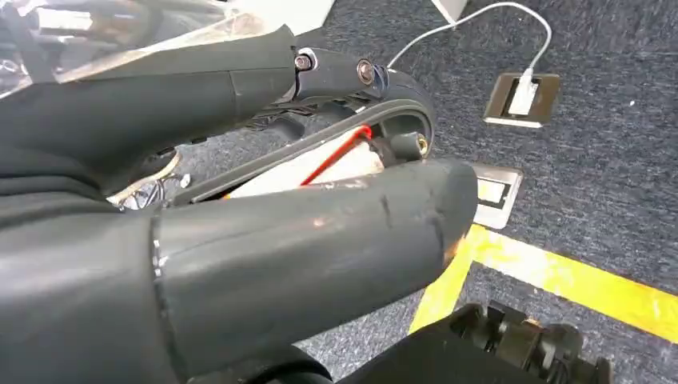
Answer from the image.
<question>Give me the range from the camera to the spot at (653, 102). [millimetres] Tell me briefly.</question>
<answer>Looks like 481 mm.</answer>
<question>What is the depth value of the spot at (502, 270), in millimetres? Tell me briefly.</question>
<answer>Its depth is about 497 mm.</answer>
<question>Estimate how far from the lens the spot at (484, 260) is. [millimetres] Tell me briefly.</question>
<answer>It's about 514 mm away.</answer>
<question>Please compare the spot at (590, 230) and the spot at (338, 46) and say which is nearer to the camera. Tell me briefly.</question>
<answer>The spot at (590, 230) is closer.</answer>
